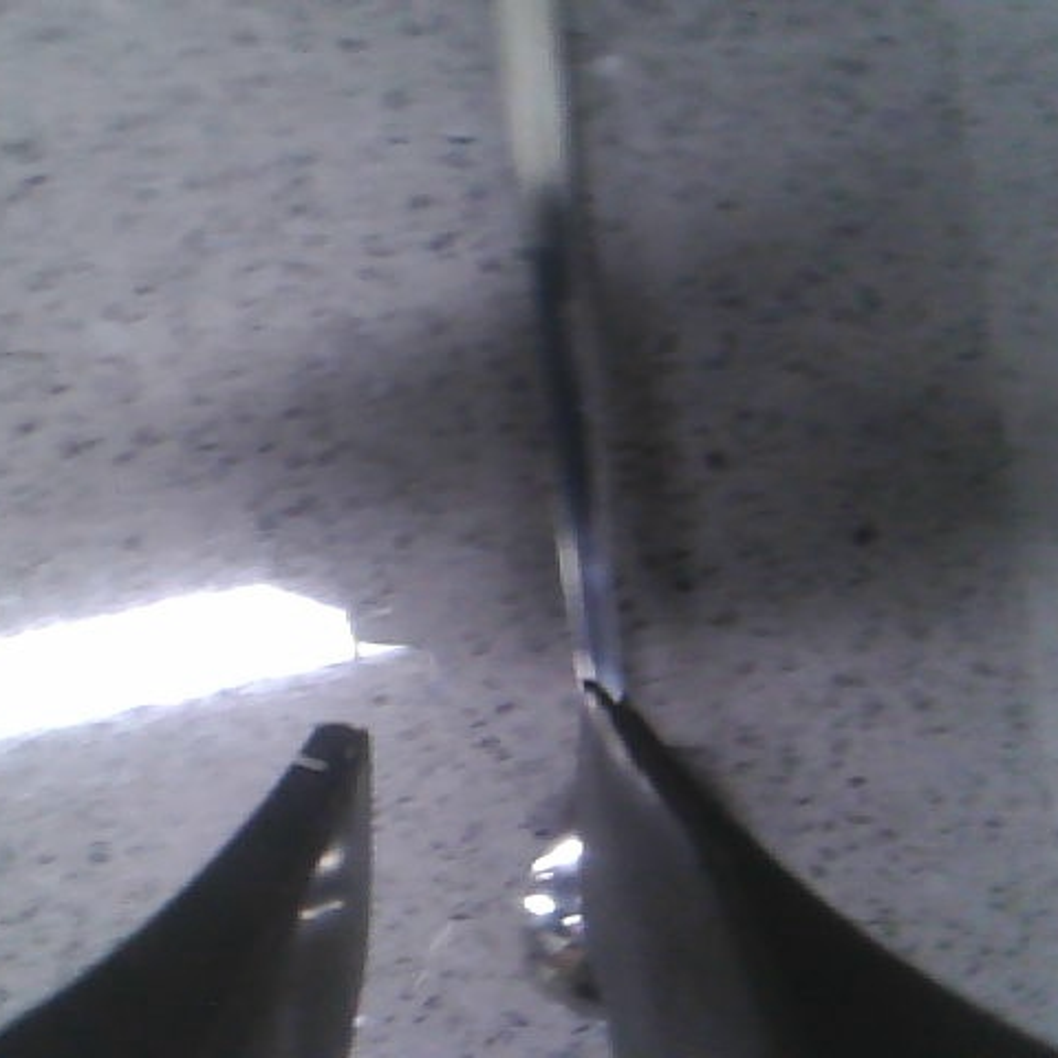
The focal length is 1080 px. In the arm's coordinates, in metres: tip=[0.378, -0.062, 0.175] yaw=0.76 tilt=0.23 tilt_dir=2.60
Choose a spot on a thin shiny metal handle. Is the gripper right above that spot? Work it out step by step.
Thin shiny metal handle: at (565, 441)
Going straight down, the gripper lands at: (505, 642)
Gap right in the picture ≈ 0.010 m
Gap up in the picture ≈ 0.033 m
Picture right, in the arm's axes = (cos(yaw), sin(yaw)) = (cos(0.76), sin(0.76)) = (0.725, 0.689)
Picture up, in the arm's axes = (-sin(yaw), cos(yaw)) = (-0.689, 0.725)
Move = gap right × picture right + gap up × picture up = 0.010 × (0.725, 0.689) + 0.033 × (-0.689, 0.725) = (-0.015, 0.031) m
Target = tip + move = (0.378, -0.062) + (-0.015, 0.031) = (0.363, -0.031) m
Distance to move = √((-0.015)² + 0.031²) = 0.034 m
Lined up (within 0.02 m)? 0.034 ≥ 0.02, so no
